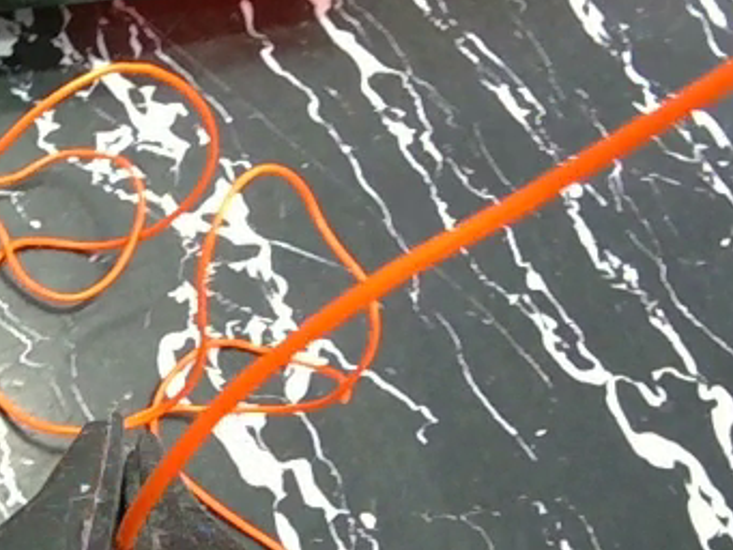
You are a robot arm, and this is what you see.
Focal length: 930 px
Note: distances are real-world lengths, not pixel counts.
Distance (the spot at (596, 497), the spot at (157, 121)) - 18 cm
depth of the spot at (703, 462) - 36 cm
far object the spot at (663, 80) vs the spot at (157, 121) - the spot at (663, 80)
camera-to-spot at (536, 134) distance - 39 cm
